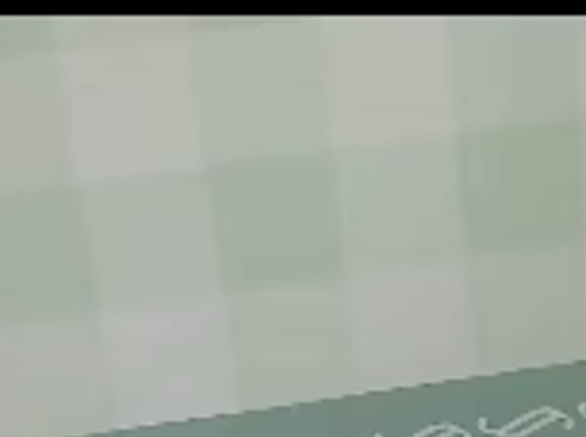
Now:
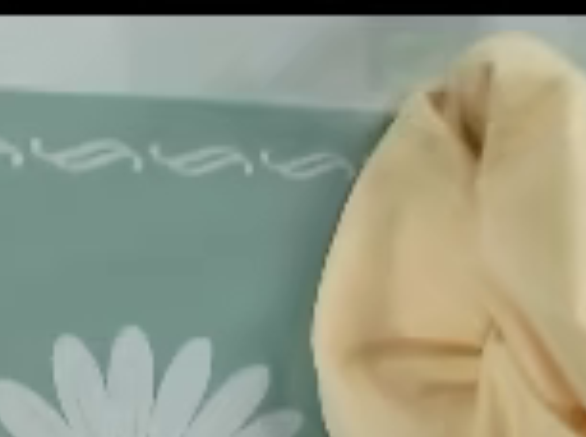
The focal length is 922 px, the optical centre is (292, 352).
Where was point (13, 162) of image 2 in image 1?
out of view
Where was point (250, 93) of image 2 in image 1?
[367, 388]
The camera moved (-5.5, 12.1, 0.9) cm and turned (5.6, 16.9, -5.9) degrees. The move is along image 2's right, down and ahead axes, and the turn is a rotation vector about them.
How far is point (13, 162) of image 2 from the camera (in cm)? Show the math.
Same point in image 1: out of view, so can't triangulate
Depth by eye ≈ 26.5 cm
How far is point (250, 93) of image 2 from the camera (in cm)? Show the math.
Same point in image 1: (367, 388)
Lens distortion: small
With the camera's turn undone = (367, 388) rotated by (-5.6, -16.9, 5.9) degrees = (82, 474)
Parallax in y = 474 - 93 = 381 px
Pixels from centre = 474 - 352 = 122 px
Depth = (focal length * move down - pixels from centre * move ahead) / parallax = (922 * 12.1 - 122 * 0.9) / 381 = (11156.2 - 109.8) / 381 = 11046.4 / 381 = 29.0 cm
